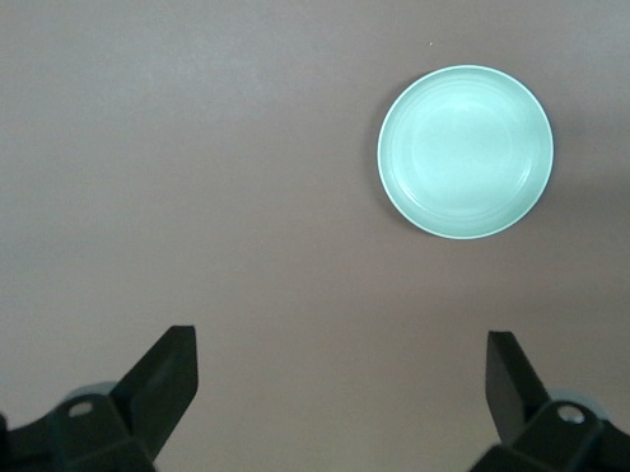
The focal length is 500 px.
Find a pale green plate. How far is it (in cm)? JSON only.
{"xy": [466, 138], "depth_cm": 53.3}
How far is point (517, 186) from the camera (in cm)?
53.1
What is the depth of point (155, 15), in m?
0.53
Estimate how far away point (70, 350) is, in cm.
58.7
